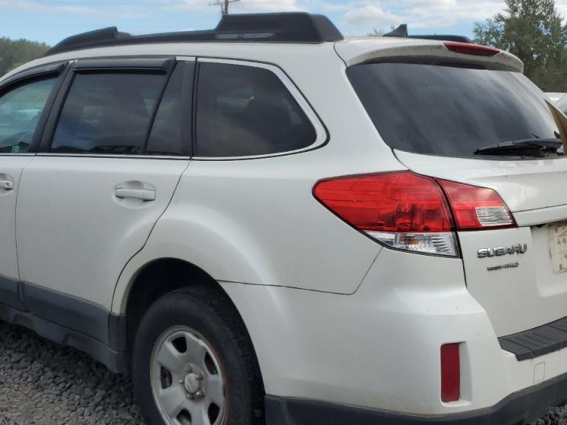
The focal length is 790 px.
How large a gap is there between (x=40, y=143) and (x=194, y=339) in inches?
59.4

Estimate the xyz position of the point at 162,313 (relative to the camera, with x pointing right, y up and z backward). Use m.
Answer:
(-0.48, -0.40, -3.12)

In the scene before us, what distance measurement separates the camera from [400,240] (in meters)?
2.52

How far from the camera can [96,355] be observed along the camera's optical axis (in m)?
3.53

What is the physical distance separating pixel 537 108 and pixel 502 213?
3.07 ft

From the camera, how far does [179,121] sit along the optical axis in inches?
129

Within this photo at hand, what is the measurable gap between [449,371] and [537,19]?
262 ft

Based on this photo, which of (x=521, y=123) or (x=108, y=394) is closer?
(x=521, y=123)

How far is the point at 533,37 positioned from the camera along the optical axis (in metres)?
75.1

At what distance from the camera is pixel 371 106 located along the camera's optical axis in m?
2.79

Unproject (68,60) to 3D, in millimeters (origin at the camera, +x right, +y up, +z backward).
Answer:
(-1099, 778, -4004)

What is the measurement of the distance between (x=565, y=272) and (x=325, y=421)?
3.54 ft

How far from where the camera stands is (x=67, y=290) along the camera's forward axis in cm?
363

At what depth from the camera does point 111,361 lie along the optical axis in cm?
342

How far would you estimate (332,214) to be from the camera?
103 inches

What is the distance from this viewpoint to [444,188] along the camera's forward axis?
258 cm

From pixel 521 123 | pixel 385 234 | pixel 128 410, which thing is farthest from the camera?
pixel 128 410

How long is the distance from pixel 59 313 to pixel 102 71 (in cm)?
118

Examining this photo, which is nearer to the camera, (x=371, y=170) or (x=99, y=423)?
(x=371, y=170)

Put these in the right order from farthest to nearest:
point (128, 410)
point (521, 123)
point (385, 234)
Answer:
point (128, 410) → point (521, 123) → point (385, 234)

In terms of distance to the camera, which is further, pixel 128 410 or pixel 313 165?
pixel 128 410

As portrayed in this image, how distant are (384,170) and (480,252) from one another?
41 cm

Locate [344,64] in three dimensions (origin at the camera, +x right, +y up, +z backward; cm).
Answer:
(22, 54, -289)
